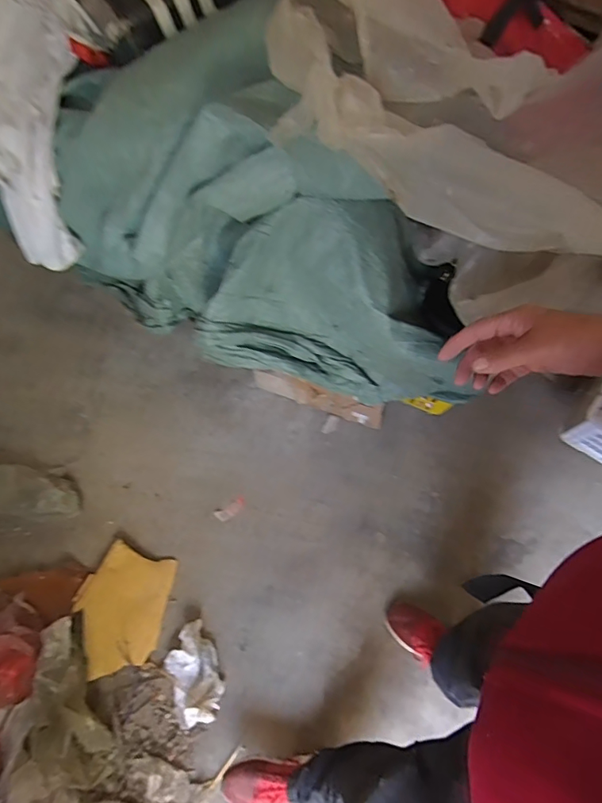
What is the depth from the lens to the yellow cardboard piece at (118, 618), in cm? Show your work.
Opposite edges: (126, 541), (90, 681)
Physical span across the view ~ 35.5 cm
Span in pixels = sqrt((126 - 90)**2 + (681 - 541)**2) = 145 px
Focal length ~ 470 px
Distance from the camera = focal length * physical span / span in pixels = 470 * 35.5 / 145 = 115.1 cm
